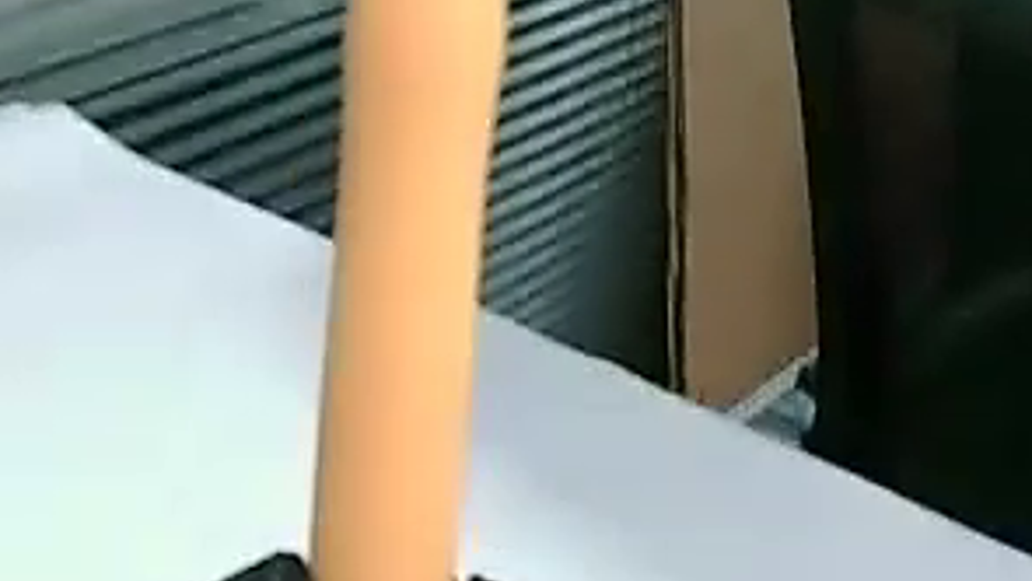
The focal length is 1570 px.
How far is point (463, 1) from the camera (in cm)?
12.3
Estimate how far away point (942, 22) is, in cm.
53.5
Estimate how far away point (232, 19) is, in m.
0.996
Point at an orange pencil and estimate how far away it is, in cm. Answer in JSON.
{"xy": [428, 8], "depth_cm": 12.2}
